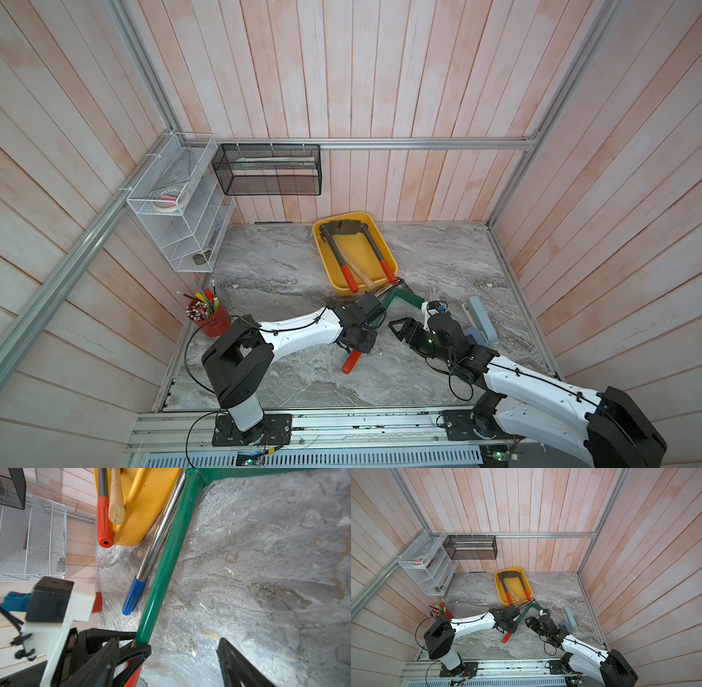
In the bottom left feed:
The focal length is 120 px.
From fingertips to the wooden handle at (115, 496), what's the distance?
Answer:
0.200 metres
